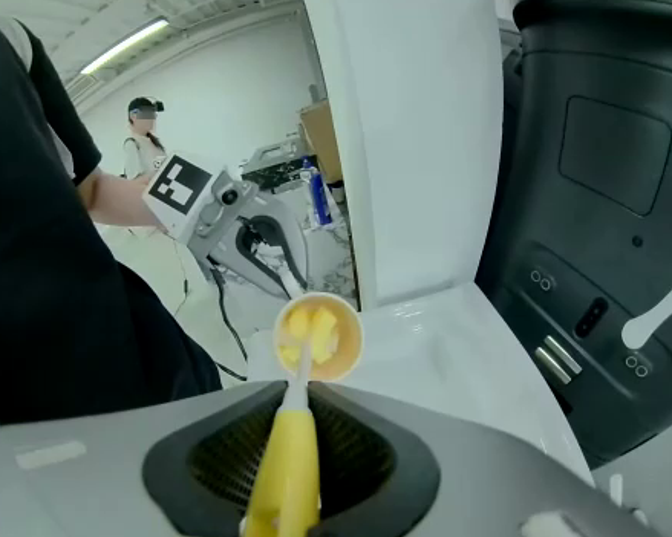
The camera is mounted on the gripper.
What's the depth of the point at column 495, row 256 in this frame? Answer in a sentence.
Seen from the camera, the point at column 495, row 256 lies at a depth of 49.8 cm.

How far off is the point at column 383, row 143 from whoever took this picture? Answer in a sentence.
The camera sees the point at column 383, row 143 at a depth of 29.4 cm.

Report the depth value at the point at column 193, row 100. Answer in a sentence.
The point at column 193, row 100 is at a depth of 263.5 cm.

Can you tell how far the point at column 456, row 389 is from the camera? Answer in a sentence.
Measured from the camera, the point at column 456, row 389 is 33.6 cm away.

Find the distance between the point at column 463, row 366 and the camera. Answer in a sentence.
From the lens, the point at column 463, row 366 is about 35.4 cm away.

